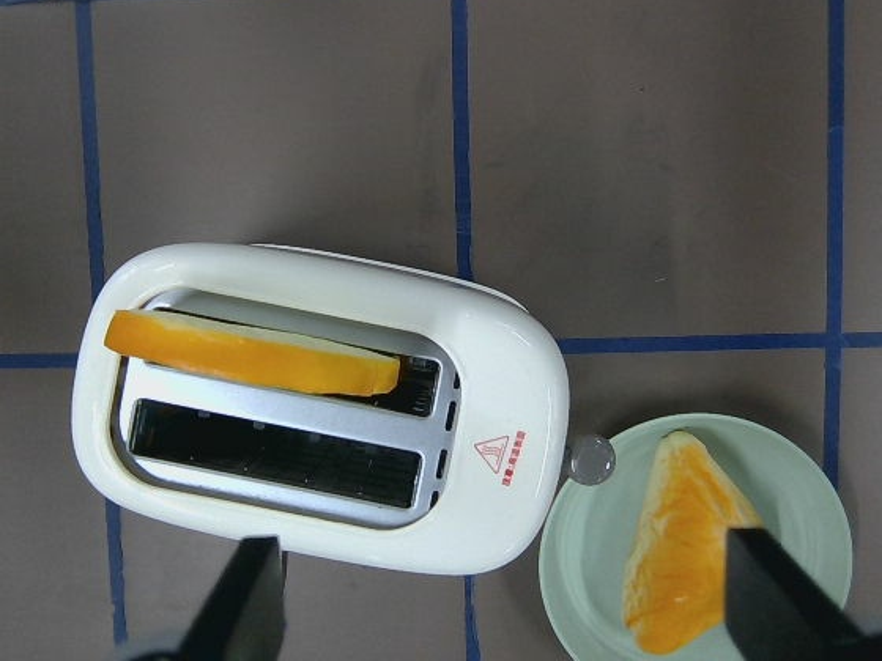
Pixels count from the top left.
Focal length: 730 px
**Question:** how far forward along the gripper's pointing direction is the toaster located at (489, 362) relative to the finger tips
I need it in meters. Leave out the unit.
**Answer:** 0.161

